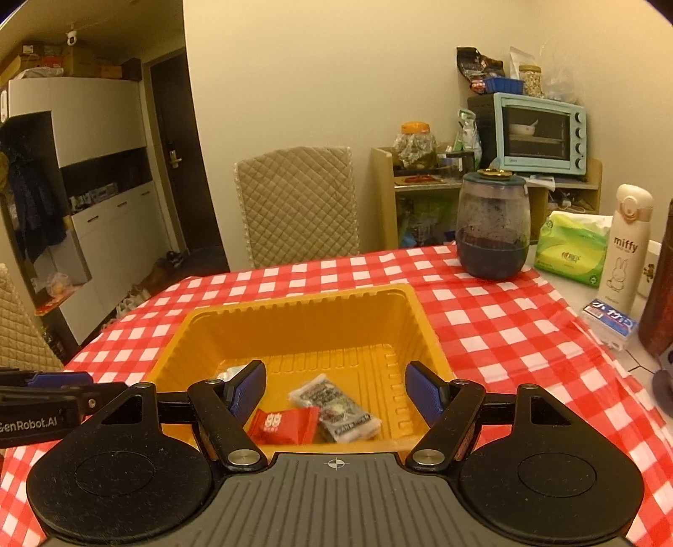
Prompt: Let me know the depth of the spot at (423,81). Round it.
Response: 1.08 m

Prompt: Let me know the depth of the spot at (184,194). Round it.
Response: 2.83 m

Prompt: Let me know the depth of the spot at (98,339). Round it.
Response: 0.45 m

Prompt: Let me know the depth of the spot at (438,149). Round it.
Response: 1.17 m

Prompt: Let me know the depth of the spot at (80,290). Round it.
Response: 1.65 m

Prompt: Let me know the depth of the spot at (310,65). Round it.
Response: 1.06 m

